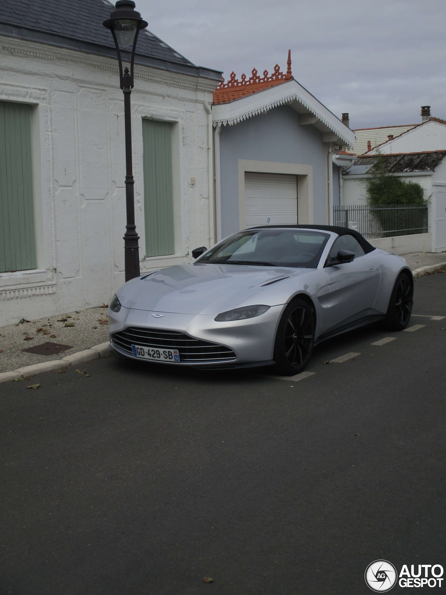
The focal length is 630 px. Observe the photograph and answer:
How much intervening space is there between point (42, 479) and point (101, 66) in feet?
25.7

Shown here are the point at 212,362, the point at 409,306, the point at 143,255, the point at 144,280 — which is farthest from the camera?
the point at 143,255

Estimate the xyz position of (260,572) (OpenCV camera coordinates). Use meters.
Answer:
(0.17, 1.21, 2.78)

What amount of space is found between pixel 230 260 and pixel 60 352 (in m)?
2.19

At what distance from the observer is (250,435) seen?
4453 millimetres

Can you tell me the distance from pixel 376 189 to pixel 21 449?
21.4m

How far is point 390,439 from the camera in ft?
14.3

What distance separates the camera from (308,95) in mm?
14852

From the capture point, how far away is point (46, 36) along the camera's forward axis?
896 cm

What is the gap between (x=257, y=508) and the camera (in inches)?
133

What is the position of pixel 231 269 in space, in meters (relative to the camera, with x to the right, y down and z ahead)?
(0.10, -0.31, 6.86)

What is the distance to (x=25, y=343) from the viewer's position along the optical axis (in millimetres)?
7582

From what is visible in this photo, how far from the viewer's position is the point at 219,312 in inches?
225

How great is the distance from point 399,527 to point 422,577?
405 mm

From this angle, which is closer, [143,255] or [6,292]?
[6,292]

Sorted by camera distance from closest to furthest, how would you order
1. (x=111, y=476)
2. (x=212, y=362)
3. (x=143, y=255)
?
(x=111, y=476) → (x=212, y=362) → (x=143, y=255)

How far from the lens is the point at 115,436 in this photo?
4465 mm

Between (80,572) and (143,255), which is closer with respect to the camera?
(80,572)

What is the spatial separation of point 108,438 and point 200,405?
0.97m

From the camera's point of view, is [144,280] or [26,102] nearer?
[144,280]

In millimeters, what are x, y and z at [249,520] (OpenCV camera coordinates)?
(138, 1143, 3234)

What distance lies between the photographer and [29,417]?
16.1 ft

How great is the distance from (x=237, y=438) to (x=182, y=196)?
7.87 metres
